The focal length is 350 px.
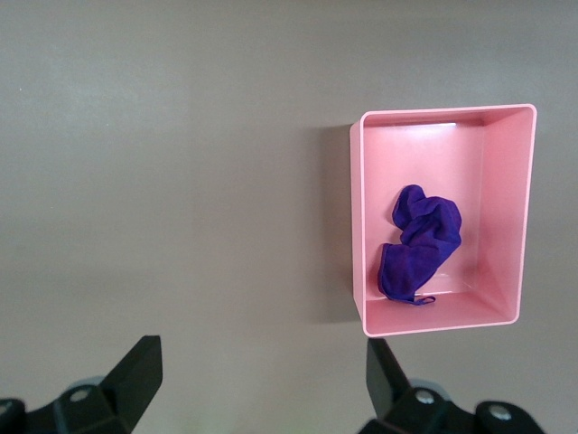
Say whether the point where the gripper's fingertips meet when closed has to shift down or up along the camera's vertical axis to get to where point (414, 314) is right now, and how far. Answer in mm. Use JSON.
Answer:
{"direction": "down", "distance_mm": 95}

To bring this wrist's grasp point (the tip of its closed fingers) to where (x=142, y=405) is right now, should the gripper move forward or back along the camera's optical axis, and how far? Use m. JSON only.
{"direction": "back", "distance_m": 0.032}

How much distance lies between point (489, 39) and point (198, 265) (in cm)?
58.8

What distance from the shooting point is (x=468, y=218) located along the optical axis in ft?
1.960

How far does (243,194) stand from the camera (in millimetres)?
563

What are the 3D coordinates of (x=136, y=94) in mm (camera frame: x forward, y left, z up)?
(522, 232, 186)

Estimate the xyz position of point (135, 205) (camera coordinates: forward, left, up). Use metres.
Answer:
(0.554, 0.247, 0.020)

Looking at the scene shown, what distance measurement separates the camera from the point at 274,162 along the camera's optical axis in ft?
1.824

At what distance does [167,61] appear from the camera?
51.5 centimetres

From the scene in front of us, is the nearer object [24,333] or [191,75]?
[191,75]

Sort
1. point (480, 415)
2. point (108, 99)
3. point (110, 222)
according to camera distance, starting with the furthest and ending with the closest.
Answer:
point (110, 222) → point (108, 99) → point (480, 415)

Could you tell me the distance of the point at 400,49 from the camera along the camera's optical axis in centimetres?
53.4

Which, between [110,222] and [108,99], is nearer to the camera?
[108,99]

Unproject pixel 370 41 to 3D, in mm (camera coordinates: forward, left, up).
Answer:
(529, -121, 270)

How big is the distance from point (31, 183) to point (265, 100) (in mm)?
385

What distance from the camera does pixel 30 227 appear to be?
55.0 cm

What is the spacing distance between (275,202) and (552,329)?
1.885 feet

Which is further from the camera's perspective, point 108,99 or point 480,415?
point 108,99

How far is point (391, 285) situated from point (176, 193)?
38.2cm

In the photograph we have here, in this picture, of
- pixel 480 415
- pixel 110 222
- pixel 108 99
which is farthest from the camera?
pixel 110 222

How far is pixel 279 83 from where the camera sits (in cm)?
53.3

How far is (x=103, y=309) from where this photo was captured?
58.6cm

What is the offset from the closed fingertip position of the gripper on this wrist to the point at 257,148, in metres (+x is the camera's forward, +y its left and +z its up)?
(0.386, 0.042, 0.169)

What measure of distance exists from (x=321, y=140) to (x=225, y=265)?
25.8cm

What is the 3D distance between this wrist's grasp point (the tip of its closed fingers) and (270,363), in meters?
0.508

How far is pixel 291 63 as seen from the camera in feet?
1.732

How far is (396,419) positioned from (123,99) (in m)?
0.563
